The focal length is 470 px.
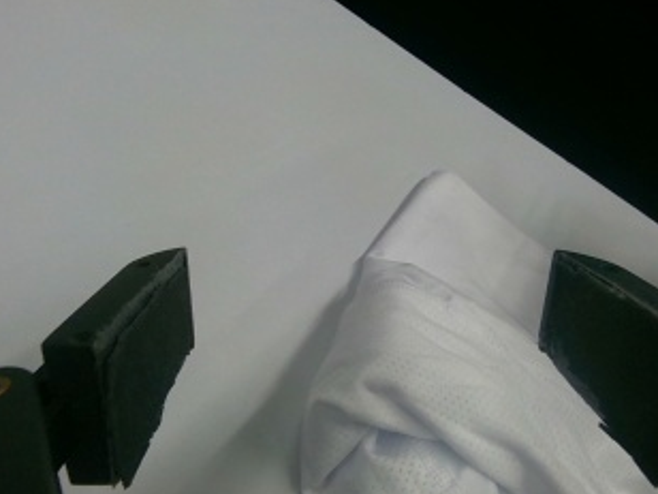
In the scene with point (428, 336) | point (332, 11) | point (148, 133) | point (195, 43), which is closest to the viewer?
point (428, 336)

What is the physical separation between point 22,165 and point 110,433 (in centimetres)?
15.7

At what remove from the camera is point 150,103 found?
0.243 meters

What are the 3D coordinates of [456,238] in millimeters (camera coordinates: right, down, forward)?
(76, -5, 279)

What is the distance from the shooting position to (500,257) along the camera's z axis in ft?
0.931

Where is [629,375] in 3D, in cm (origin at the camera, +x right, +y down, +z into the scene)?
(4.9, 2.1, 7.5)

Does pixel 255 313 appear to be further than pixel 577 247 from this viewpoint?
No

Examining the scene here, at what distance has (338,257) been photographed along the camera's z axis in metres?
0.226

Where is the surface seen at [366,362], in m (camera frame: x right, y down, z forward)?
(0.012, 0.037, 0.149)

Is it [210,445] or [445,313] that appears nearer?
[210,445]

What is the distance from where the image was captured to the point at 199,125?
0.249 meters

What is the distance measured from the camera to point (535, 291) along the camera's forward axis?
275mm

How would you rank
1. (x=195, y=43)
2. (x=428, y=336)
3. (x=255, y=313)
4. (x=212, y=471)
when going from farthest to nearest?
1. (x=195, y=43)
2. (x=255, y=313)
3. (x=428, y=336)
4. (x=212, y=471)

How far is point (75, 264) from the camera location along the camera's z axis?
0.161 meters

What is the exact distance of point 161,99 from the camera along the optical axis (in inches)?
9.82

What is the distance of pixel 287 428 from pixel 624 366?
0.115 m

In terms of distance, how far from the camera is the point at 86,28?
0.265 metres

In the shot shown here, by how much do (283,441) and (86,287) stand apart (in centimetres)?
8.5

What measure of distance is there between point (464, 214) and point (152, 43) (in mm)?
224

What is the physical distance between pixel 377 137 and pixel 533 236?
5.03 inches

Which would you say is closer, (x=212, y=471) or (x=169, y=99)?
(x=212, y=471)

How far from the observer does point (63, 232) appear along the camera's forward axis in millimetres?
167

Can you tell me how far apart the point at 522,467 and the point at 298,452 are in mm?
75
